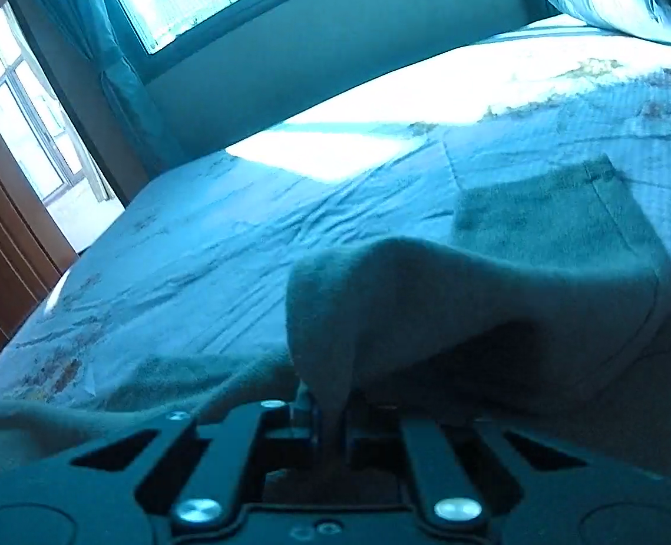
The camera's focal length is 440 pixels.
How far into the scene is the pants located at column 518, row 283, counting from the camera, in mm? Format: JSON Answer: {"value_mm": 133}
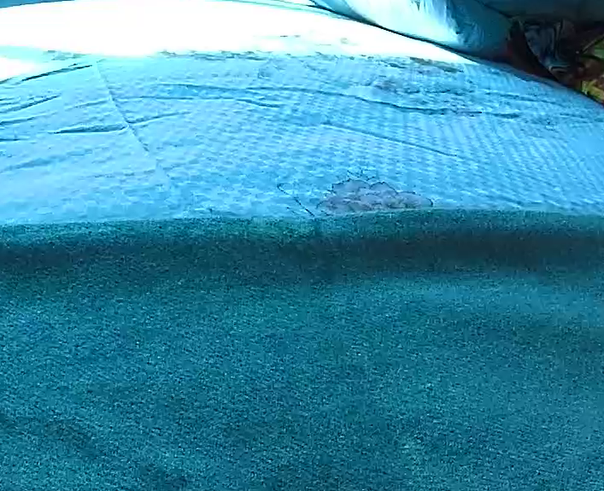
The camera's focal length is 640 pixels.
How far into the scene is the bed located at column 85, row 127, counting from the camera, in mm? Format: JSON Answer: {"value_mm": 398}
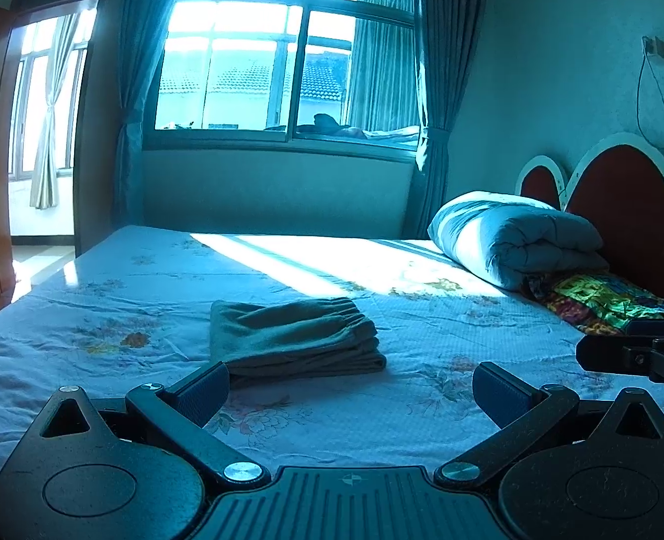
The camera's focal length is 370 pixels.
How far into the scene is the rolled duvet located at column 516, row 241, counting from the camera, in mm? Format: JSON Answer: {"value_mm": 1083}
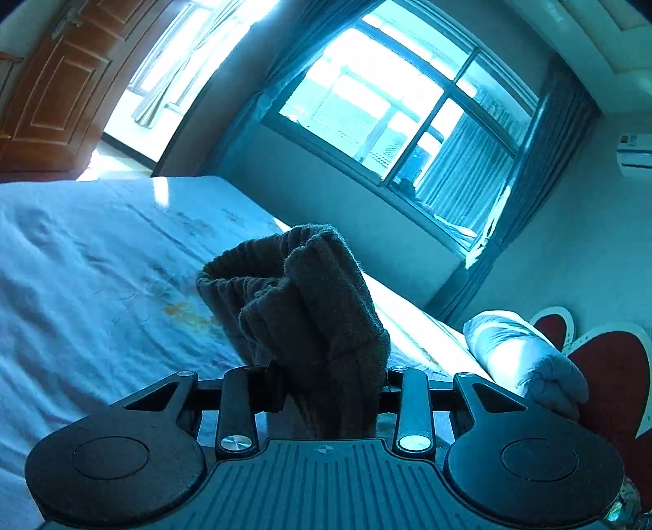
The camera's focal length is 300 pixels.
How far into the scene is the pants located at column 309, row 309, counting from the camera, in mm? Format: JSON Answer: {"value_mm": 107}
